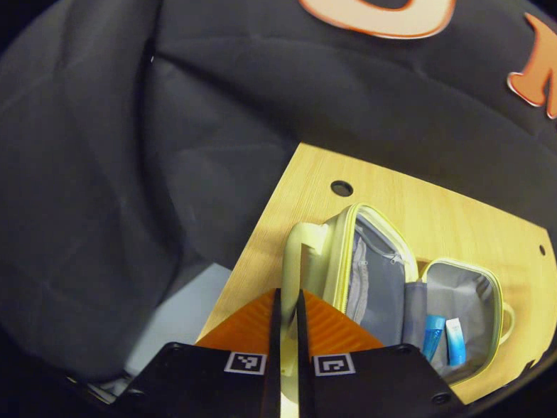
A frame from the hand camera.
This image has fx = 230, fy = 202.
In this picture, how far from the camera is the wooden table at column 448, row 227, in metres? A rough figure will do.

It's about 0.49 metres away.

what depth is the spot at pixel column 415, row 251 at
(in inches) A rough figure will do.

The depth is 17 inches.

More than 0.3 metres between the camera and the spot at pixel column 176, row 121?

Yes

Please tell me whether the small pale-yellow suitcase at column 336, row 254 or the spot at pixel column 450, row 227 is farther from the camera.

My answer is the spot at pixel column 450, row 227.

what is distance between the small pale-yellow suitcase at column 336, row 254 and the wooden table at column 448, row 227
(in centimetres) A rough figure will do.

Estimated: 50 centimetres.

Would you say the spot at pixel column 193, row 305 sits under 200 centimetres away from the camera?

Yes

